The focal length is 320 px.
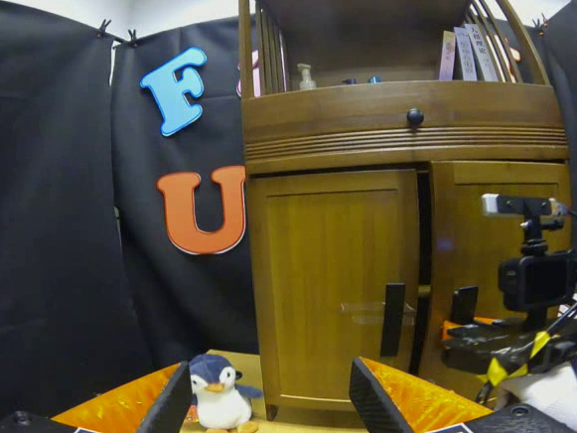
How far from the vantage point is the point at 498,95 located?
381 mm

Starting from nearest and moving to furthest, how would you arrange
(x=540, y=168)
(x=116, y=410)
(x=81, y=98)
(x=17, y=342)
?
(x=116, y=410), (x=540, y=168), (x=17, y=342), (x=81, y=98)

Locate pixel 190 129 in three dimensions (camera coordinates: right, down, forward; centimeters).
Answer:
(-31.0, -31.7, 94.4)

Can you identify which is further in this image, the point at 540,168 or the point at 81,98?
the point at 81,98

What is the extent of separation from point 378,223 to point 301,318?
0.700 feet

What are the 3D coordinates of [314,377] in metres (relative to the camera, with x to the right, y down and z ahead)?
(0.049, 0.327, 0.501)

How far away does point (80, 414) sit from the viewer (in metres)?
0.075

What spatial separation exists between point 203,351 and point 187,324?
125 mm

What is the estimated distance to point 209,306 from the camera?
955mm

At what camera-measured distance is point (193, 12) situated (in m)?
0.967

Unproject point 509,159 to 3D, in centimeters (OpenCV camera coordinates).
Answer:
(33.3, -10.0, 38.7)

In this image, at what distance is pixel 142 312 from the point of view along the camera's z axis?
95.2 cm

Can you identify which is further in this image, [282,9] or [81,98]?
[81,98]

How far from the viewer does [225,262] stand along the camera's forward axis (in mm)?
943

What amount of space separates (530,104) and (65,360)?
4.102ft

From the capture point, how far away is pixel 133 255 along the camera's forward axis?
96.7 centimetres

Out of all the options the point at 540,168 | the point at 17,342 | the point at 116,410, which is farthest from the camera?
the point at 17,342

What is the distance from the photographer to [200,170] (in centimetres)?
94.4

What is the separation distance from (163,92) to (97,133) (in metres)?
0.269

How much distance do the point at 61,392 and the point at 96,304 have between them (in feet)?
1.134

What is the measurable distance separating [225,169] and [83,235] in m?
0.486

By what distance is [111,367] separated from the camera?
77.5 cm

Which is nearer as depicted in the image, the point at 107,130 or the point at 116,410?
the point at 116,410
